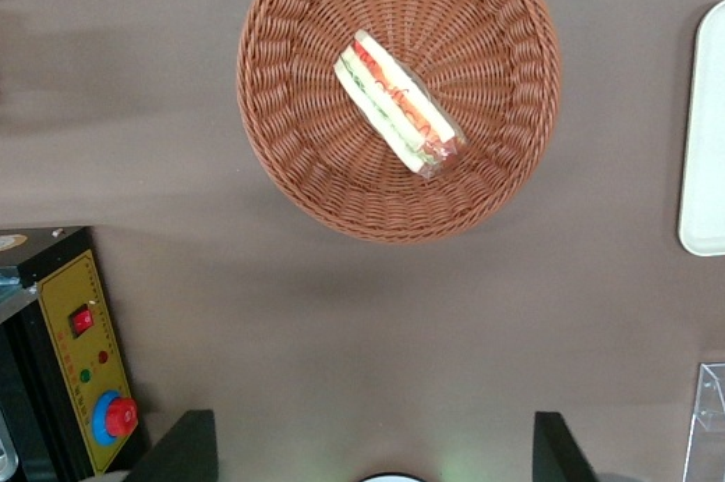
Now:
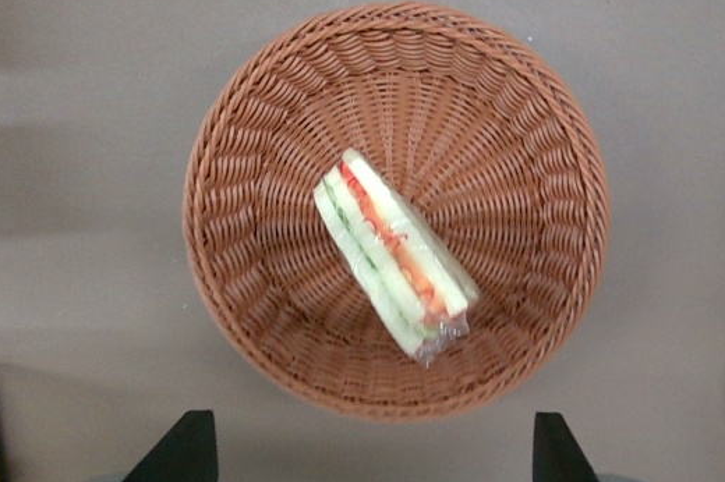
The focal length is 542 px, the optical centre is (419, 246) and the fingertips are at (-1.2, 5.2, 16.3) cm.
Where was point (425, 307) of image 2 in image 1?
[424, 137]
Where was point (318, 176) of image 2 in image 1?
[336, 55]
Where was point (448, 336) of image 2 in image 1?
[441, 157]
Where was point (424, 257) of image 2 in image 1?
[422, 103]
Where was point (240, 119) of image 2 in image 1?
[274, 10]
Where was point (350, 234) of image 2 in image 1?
[365, 94]
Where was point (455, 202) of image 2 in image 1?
[444, 70]
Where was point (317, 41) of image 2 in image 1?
out of view
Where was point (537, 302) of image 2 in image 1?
[510, 146]
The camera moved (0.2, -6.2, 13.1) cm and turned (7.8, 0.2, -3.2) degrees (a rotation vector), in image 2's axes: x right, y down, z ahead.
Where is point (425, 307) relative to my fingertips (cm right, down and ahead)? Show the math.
Match in image 1: (424, 137)
Lens distortion: small
Without the rotation = (424, 137) rotated by (-7.8, -0.2, 3.2) degrees = (426, 213)
Shift in y = 213 − 307 = -94 px
Pixels from centre = 213 − 246 = -33 px
Depth = (focal length × move down − pixels from centre × move ahead) ÷ shift = (542 × (-6.2) − (-33) × 13.1) ÷ (-94) = (-3360.4 − (-432.3)) ÷ (-94) = -2928.1 ÷ (-94) = 31.1 cm
Right of the camera = (x − centre x) × depth ÷ focal length = (425 − 419) × 31.1 ÷ 542 = 0.3 cm
Down from the camera = (y − centre y) × depth ÷ focal length = (307 − 246) × 31.1 ÷ 542 = 3.5 cm
From the fingertips = (right, down, depth) − fingertips = (0.3, 3.5, 31.1) − (-1.2, 5.2, 16.3) = (1.5, -1.7, 14.8) cm
Between the fingers? no
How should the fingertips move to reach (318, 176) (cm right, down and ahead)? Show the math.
Match in image 1: (336, 55)
Lens distortion: small
Without the rotation = (336, 55) rotated by (-7.8, -0.2, 3.2) degrees = (346, 130)
Shift in y = 130 − 176 = -46 px
Pixels from centre = 130 − 246 = -116 px
Depth = (focal length × move down − pixels from centre × move ahead) ÷ shift = (542 × (-6.2) − (-116) × 13.1) ÷ (-46) = (-3360.4 − (-1519.6)) ÷ (-46) = -1840.8 ÷ (-46) = 40.0 cm
Right of the camera = (x − centre x) × depth ÷ focal length = (318 − 419) × 40.0 ÷ 542 = -7.5 cm
Down from the camera = (y − centre y) × depth ÷ focal length = (176 − 246) × 40.0 ÷ 542 = -5.2 cm
From the fingertips = (right, down, depth) − fingertips = (-7.5, -5.2, 40.0) − (-1.2, 5.2, 16.3) = (-6.3, -10.4, 23.7) cm
Between the fingers? no
